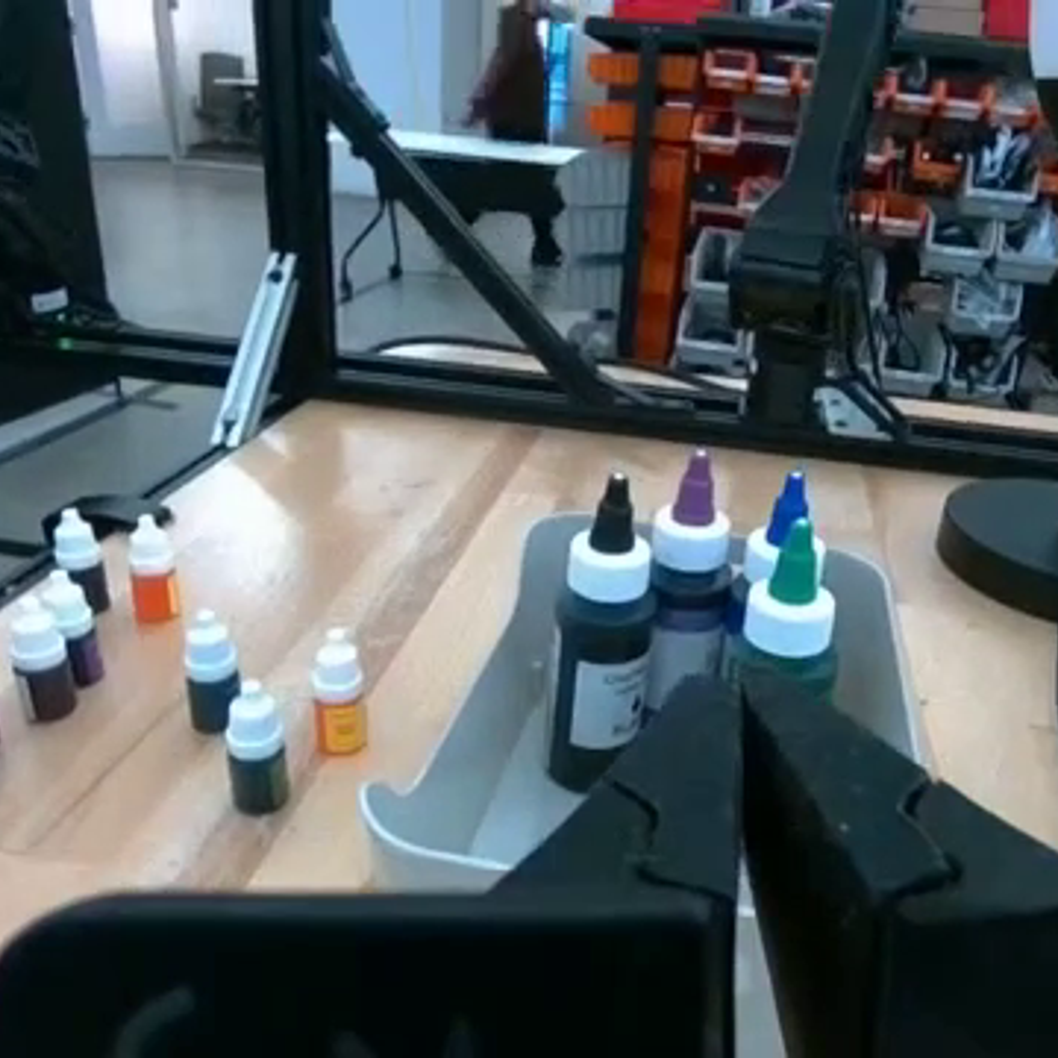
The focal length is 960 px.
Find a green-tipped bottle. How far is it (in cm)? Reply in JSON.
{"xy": [792, 603], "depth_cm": 29.4}
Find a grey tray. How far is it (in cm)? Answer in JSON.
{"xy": [483, 806], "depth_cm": 33.0}
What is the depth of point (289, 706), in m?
0.388
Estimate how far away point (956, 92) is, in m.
1.980
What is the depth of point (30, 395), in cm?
270.2
